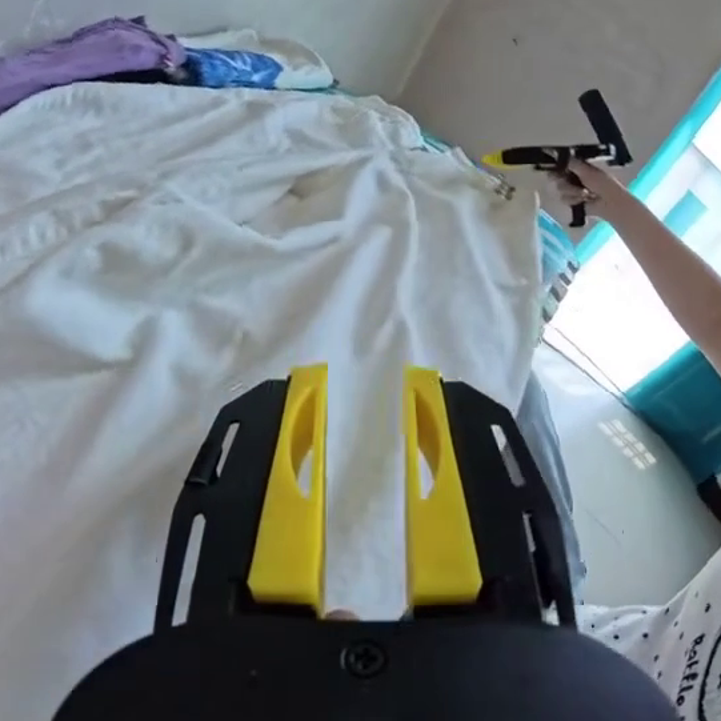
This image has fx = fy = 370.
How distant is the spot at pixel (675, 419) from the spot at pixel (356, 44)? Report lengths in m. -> 2.970
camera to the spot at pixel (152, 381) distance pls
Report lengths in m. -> 0.225
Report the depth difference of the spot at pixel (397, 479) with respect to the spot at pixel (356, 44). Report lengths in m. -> -1.069
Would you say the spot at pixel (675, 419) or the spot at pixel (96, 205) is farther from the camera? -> spot at pixel (675, 419)
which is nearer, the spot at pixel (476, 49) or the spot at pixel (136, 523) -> spot at pixel (136, 523)
